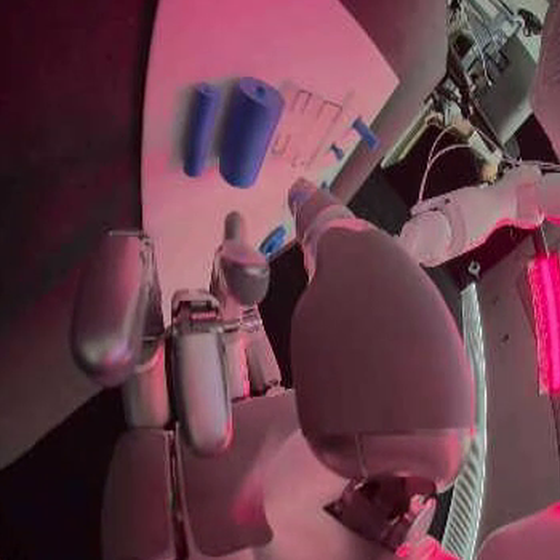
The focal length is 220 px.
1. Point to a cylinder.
[247, 130]
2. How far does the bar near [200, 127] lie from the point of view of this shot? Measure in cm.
10.7
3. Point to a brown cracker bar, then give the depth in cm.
not in frame
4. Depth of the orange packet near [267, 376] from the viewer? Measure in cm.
can't see any orange packet
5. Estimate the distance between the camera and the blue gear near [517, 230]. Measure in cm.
no blue gear in view
